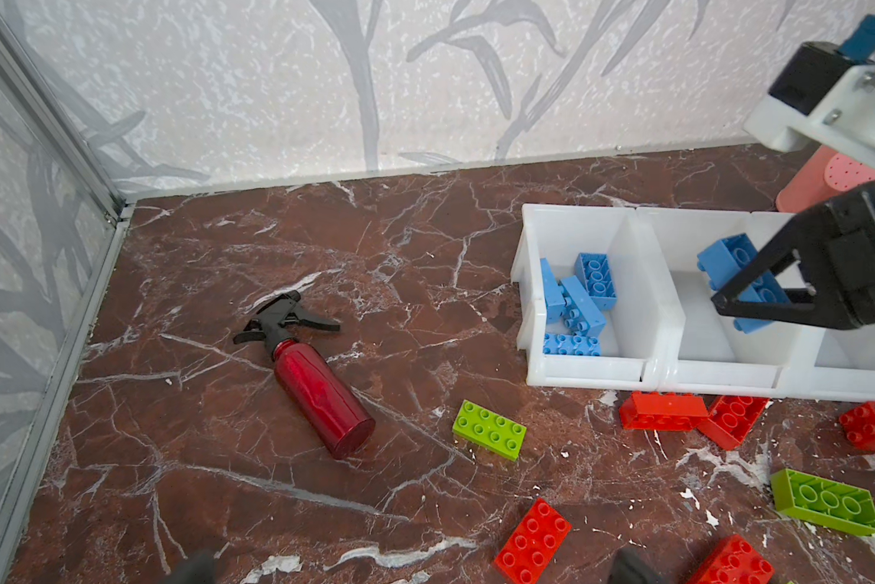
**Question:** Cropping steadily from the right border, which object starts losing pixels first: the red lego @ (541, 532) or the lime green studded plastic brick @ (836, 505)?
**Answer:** the lime green studded plastic brick

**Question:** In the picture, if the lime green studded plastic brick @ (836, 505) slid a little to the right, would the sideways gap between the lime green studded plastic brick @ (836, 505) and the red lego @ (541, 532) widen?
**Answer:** yes

